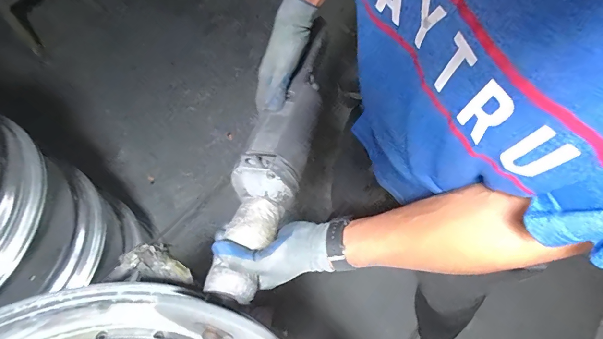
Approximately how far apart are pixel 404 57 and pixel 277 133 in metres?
0.246

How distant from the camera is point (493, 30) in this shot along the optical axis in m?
0.201

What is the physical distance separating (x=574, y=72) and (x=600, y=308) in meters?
1.301

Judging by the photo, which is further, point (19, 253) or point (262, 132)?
point (19, 253)

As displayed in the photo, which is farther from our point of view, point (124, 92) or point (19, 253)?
point (124, 92)

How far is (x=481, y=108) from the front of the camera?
23.2 centimetres

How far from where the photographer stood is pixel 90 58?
146.3 cm

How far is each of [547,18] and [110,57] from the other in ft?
5.417

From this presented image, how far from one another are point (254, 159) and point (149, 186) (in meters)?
1.005

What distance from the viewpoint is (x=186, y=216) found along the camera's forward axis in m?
1.307

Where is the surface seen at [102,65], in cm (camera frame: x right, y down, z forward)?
(-81.7, -42.9, 148.0)

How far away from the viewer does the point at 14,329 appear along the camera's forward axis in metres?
0.395

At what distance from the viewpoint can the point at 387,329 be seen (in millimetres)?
1215

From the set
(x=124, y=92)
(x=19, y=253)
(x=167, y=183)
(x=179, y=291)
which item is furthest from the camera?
(x=124, y=92)

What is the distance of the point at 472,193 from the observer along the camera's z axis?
1.142 ft

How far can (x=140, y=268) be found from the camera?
0.554 meters

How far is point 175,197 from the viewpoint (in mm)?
1327

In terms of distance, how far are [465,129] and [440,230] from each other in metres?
0.141

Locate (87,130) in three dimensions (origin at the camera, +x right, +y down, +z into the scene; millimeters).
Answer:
(-845, -154, 1421)

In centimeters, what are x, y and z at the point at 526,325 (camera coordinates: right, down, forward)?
(70.4, 48.7, 112.6)

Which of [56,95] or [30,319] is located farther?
[56,95]

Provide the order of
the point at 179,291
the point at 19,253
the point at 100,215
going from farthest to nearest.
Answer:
the point at 100,215 > the point at 19,253 > the point at 179,291

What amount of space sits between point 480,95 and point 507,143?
0.117ft
